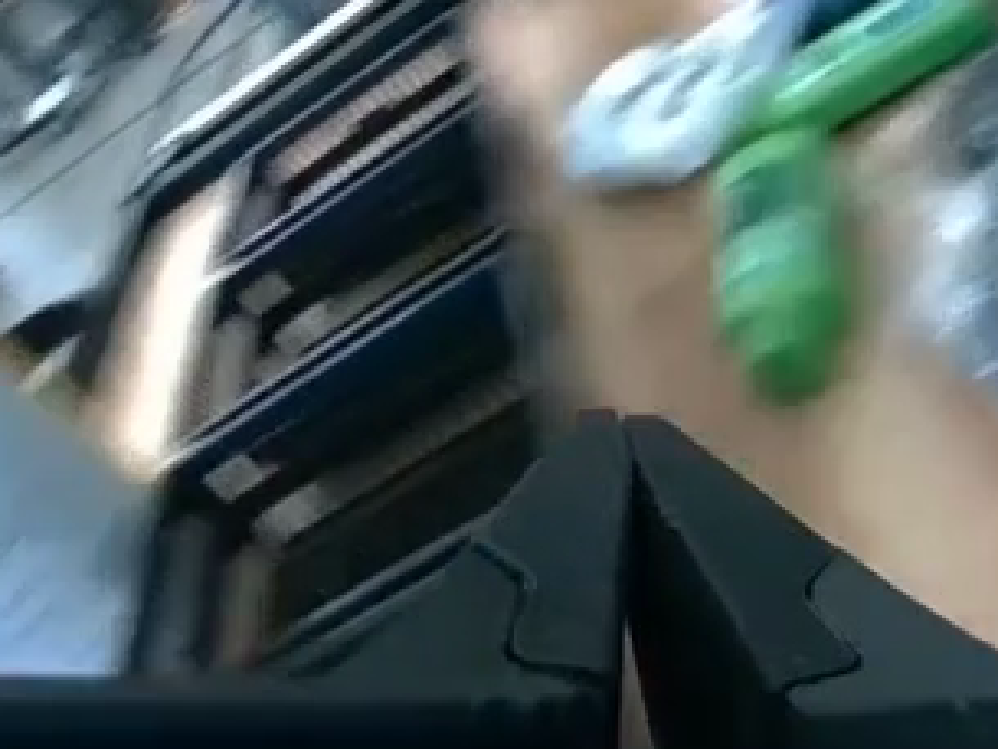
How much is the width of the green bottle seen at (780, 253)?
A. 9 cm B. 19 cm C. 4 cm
C. 4 cm
